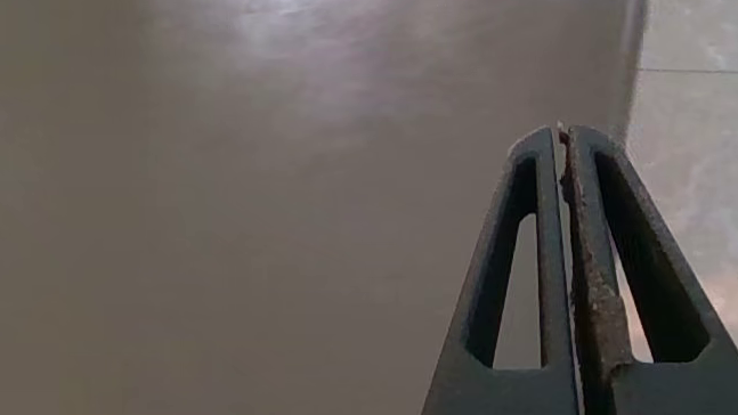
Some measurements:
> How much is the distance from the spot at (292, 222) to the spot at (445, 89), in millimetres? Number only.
79
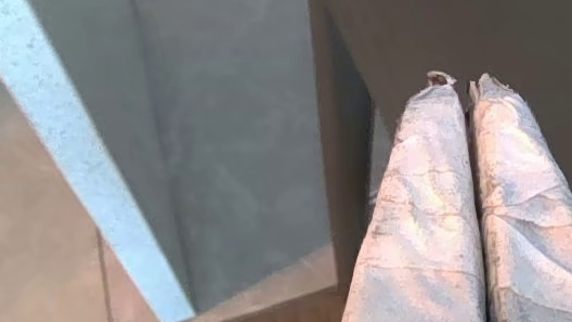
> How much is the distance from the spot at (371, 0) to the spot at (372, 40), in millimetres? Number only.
24
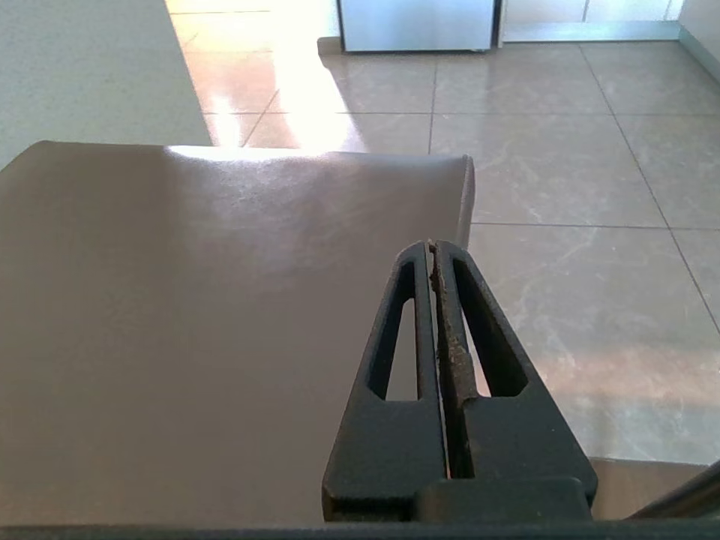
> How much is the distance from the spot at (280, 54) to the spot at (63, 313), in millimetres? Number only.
2183
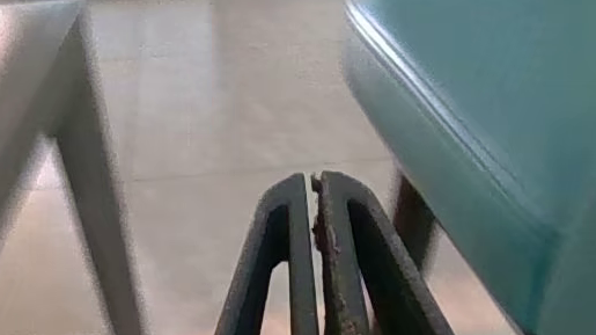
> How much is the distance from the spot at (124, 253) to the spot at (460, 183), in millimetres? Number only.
471
